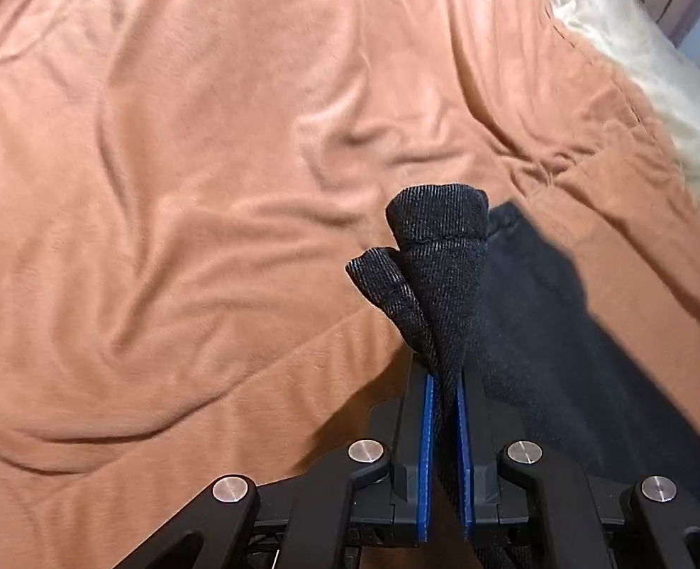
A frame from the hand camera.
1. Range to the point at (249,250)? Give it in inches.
Its depth is about 10.3 inches.
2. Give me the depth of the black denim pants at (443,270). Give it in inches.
I'd say 4.3 inches.
